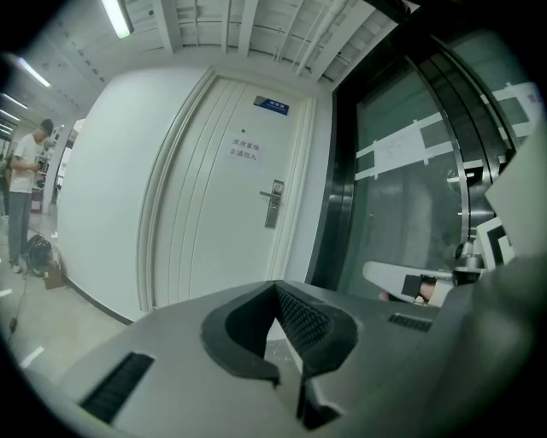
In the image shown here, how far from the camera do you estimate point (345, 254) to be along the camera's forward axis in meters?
0.813

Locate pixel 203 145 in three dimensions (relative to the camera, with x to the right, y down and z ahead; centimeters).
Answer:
(-50.1, -52.3, 78.0)

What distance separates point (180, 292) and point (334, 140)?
1704 mm

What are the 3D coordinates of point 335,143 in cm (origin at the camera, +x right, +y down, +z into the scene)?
(50.5, -62.1, 92.0)

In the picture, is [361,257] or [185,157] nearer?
[361,257]

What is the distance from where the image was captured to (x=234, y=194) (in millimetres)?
844

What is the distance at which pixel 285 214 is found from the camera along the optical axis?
35.06 inches

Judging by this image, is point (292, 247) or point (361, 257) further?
point (292, 247)

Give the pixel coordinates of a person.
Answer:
[21,201]

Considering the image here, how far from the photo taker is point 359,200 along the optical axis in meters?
0.788

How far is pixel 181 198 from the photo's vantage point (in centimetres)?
75.7

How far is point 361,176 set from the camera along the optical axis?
78.9cm

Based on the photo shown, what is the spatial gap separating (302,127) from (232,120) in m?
0.552

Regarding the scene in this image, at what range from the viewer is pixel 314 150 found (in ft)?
3.096

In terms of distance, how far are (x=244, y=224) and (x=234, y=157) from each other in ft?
1.556

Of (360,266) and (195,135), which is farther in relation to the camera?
(195,135)

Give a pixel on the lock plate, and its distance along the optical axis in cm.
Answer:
[274, 203], 89.8 cm

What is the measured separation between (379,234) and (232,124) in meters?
1.223

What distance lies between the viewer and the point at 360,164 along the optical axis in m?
0.815
